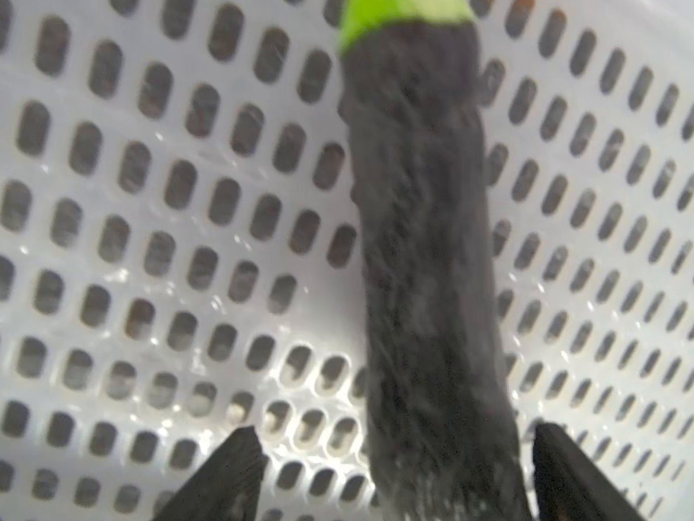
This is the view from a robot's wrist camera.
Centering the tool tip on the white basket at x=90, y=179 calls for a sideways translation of 6.2 centimetres to the left.
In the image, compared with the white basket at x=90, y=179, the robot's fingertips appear lower.
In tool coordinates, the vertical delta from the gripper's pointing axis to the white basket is 6.0 centimetres up.
